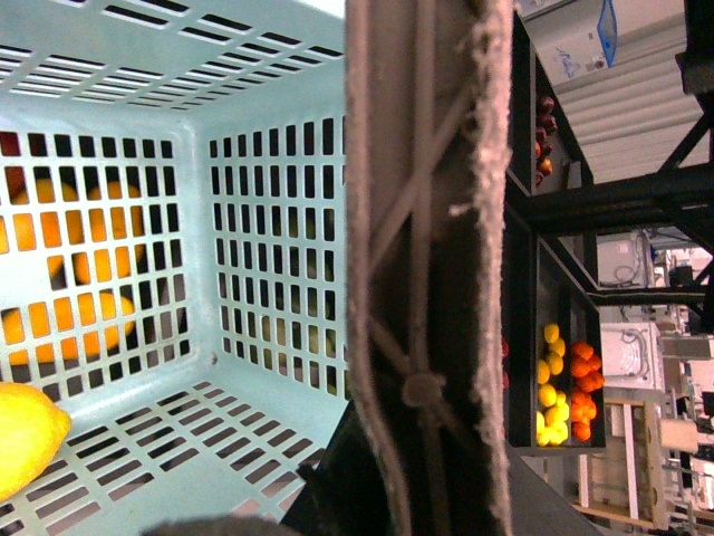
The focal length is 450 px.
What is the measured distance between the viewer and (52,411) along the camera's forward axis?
269mm

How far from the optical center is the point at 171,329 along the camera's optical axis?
362 mm

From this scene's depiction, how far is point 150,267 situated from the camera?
0.342m

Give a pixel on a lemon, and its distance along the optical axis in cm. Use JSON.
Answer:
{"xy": [25, 434], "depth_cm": 24.7}

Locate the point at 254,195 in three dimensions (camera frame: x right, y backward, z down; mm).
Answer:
(-75, -329, -57)

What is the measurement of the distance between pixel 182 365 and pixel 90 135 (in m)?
0.186

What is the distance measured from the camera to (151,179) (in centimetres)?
33.5

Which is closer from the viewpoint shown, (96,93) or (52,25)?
(52,25)

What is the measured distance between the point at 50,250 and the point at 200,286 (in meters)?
0.109

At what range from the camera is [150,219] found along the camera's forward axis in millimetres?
315

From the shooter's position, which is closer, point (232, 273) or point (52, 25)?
point (52, 25)

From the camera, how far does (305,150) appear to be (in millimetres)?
294

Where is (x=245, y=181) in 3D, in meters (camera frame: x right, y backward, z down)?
(-0.083, -0.335, -0.069)

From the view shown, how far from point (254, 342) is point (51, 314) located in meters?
0.141

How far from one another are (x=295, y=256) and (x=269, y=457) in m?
0.137

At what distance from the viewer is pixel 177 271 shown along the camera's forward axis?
35.9 centimetres

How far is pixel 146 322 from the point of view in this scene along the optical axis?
1.145 ft
